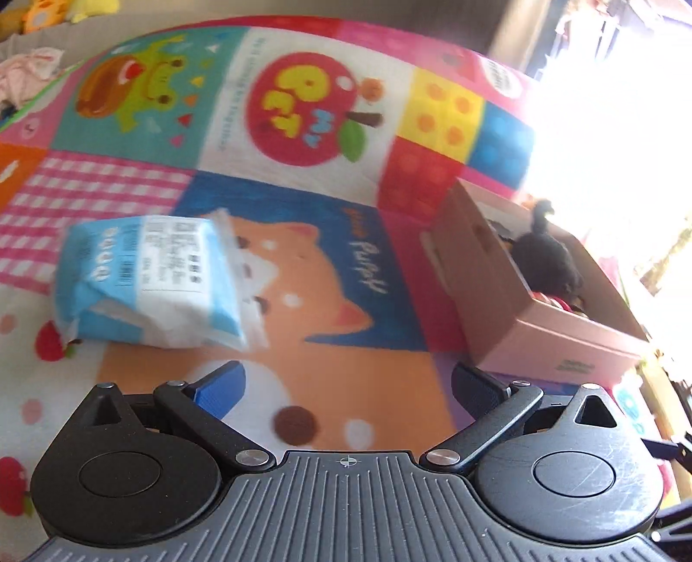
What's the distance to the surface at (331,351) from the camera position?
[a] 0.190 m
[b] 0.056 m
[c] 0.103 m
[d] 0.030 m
[a] 0.190 m
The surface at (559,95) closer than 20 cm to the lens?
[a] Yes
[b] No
[b] No
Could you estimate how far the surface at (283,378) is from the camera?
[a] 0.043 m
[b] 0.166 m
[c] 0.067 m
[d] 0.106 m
[b] 0.166 m
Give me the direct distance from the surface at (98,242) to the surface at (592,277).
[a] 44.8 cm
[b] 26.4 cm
[a] 44.8 cm
